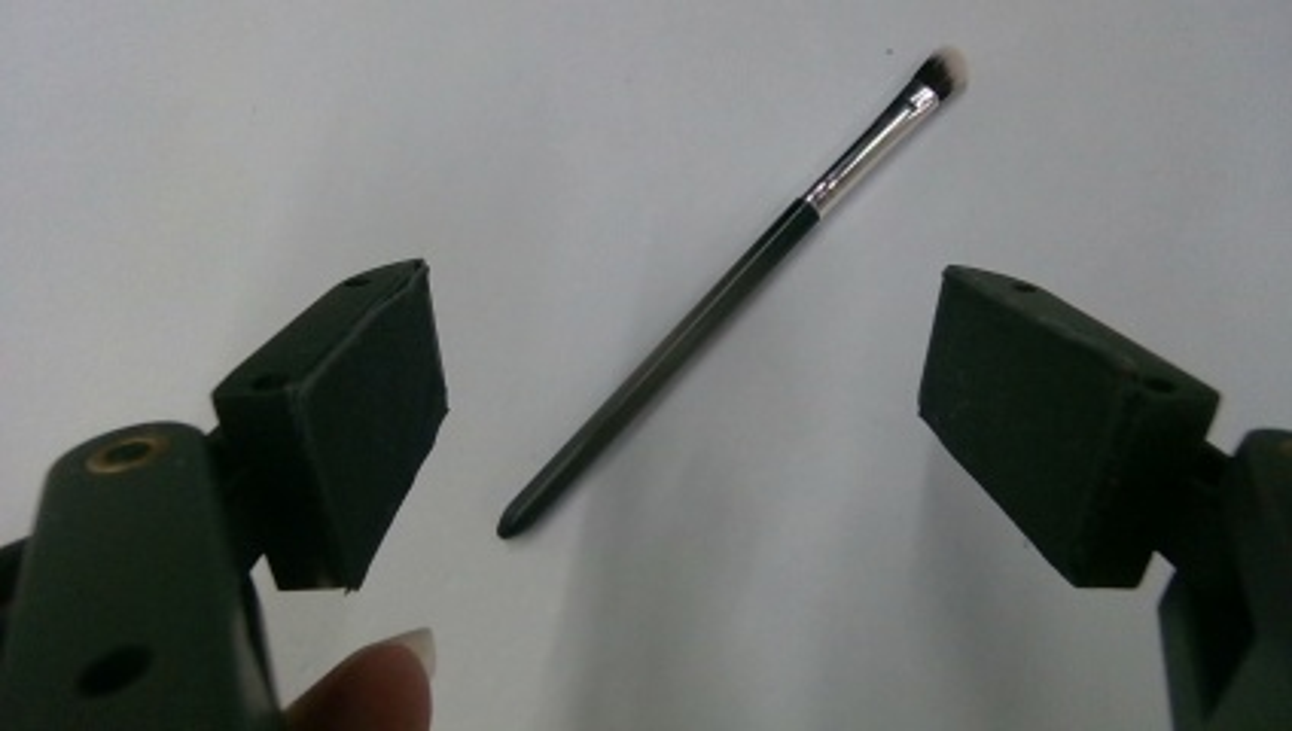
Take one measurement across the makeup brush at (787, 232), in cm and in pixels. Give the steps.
Actual size ≈ 15.7 cm
Endpoints: (497, 530), (957, 59)
Size in pixels = √((957 - 497)² + (530 - 59)²) = 658 px
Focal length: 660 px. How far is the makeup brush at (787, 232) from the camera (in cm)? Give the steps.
Depth = focal length × actual size / size in pixels = 660 × 15.7 / 658 = 15.7 cm
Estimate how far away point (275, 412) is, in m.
0.068
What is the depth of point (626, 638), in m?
0.143
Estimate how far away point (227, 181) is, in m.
0.190
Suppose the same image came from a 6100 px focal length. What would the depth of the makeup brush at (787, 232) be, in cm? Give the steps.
Depth = focal length × actual size / size in pixels = 6100 × 15.7 / 658 = 145.5 cm
